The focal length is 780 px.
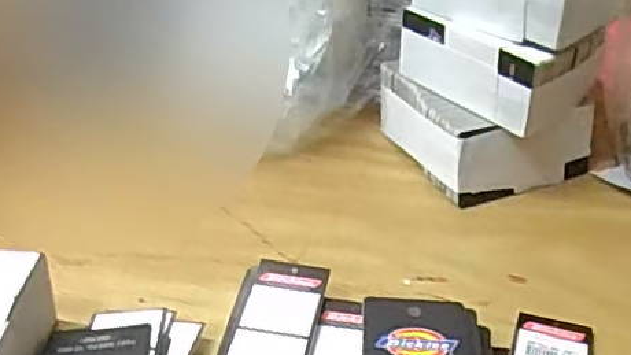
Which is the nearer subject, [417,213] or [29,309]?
[29,309]

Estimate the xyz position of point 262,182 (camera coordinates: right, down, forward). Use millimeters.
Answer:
(-34, 4, 509)

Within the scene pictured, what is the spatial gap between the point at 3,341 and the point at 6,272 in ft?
0.134

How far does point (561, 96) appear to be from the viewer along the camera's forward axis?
0.505m

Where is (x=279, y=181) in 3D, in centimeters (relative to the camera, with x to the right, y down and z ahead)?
(-2.4, 0.3, 51.4)

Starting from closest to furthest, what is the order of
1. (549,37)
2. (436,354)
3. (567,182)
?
1. (436,354)
2. (549,37)
3. (567,182)

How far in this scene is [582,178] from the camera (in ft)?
1.754

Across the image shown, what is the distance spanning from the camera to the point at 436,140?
0.507 metres

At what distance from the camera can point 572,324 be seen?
0.410 meters

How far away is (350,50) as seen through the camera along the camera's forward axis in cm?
55.6

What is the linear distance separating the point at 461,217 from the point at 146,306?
0.202 m

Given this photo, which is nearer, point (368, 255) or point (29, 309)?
point (29, 309)

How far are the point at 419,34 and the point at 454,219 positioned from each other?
126 mm

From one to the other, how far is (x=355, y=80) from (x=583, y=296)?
224mm

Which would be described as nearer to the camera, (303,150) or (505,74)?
(505,74)

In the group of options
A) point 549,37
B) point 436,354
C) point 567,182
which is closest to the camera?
point 436,354

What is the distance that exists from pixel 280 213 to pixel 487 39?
0.546 feet

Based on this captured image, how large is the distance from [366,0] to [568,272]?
0.875 ft

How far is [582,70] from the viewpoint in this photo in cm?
50.5

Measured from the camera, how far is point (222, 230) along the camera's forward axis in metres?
0.470

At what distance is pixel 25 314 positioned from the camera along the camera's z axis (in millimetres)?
362

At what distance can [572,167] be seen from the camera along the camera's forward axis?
53.8cm

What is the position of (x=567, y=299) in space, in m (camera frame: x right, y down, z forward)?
(0.138, 0.067, 0.428)
